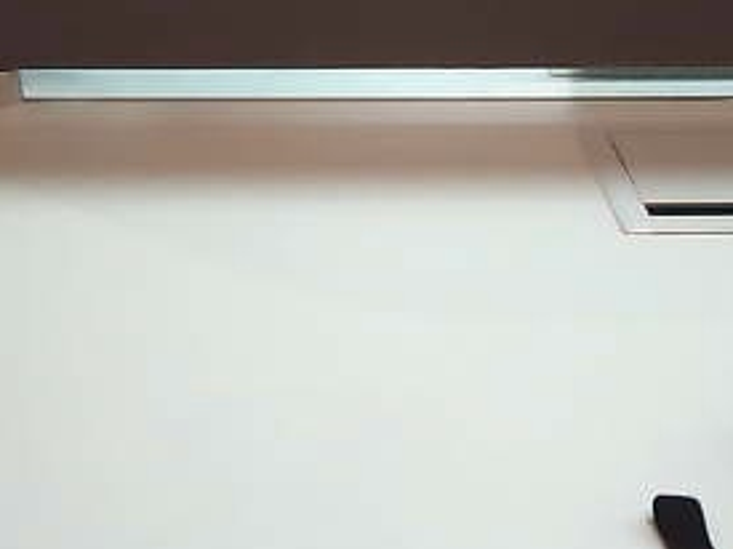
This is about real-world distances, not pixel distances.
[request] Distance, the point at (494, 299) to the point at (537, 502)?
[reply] 11.7 cm
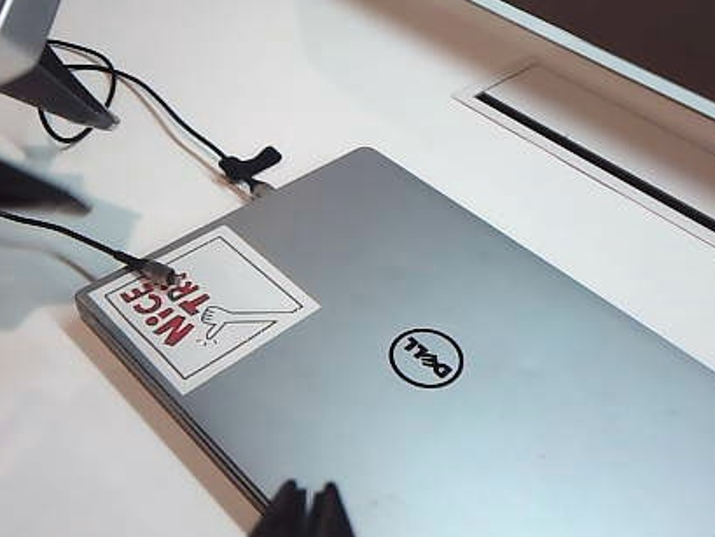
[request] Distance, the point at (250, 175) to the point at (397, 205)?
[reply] 11.2 cm
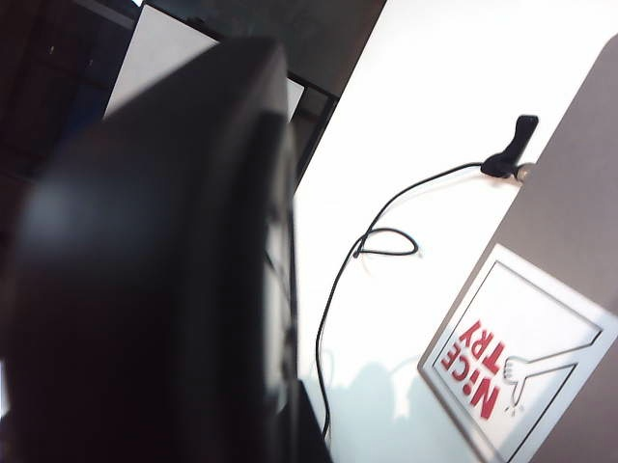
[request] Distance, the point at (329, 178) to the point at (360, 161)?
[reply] 9.8 cm
